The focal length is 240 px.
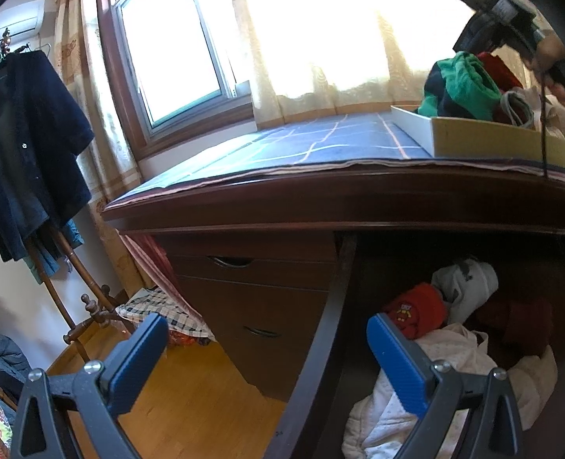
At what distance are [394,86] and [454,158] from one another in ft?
1.872

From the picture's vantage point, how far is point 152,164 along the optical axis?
1.082m

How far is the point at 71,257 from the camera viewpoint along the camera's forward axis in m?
0.742

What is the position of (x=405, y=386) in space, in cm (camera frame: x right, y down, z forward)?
(5.0, 6.0, 7.0)

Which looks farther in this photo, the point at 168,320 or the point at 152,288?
the point at 152,288

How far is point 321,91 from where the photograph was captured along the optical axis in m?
0.625

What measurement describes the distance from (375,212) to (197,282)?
32.5 centimetres

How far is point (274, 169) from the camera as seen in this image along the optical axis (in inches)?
7.64

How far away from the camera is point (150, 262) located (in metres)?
0.425

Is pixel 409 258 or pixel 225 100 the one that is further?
pixel 225 100

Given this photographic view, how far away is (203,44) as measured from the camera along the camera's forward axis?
2.450 feet

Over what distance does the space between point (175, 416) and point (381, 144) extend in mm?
976

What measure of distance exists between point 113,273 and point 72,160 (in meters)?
0.841

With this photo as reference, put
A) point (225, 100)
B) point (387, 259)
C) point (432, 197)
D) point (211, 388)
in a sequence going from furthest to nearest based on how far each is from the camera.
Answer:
point (225, 100)
point (211, 388)
point (387, 259)
point (432, 197)

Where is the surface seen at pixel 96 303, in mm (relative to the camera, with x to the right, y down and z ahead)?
(-957, 364, 920)

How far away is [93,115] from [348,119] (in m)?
1.214

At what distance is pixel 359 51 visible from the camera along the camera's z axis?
510 millimetres

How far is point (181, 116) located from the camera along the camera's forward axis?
94.2 centimetres

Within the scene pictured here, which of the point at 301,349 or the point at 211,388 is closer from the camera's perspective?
the point at 301,349

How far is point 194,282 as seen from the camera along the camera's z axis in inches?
15.75

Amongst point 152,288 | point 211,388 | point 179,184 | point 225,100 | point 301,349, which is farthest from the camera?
point 152,288

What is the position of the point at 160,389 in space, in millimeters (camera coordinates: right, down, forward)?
(-486, 640, 718)

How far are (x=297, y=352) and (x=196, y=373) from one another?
2.060ft
